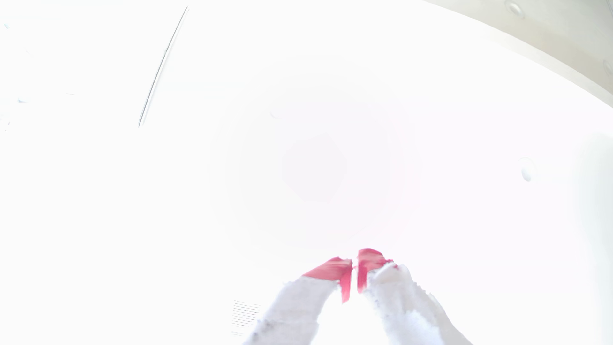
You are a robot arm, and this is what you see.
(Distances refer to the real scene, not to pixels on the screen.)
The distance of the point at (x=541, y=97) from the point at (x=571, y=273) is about 241 millimetres.
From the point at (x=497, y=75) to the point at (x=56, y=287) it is 571 millimetres.
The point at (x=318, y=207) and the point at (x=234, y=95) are 135 millimetres apart.
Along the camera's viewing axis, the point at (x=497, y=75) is 419 millimetres out.
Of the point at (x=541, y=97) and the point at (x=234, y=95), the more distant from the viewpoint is the point at (x=541, y=97).
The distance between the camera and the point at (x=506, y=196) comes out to 406 millimetres.
